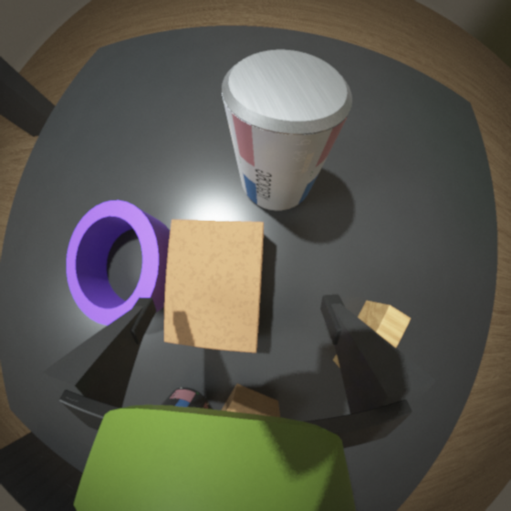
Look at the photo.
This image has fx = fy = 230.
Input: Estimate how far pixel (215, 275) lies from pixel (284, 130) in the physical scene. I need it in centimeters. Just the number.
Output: 10.5
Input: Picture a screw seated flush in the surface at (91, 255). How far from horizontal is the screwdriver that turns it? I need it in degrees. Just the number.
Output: 0
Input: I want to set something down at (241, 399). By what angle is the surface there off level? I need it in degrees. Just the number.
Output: 89
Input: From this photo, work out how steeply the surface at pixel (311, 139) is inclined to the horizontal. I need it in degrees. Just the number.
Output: 90
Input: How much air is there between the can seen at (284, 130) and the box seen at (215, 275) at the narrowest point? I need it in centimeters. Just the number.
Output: 2.2
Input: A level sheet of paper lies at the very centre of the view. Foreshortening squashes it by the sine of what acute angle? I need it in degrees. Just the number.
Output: 84
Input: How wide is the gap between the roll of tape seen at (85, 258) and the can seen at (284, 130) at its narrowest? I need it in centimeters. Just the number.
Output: 7.8
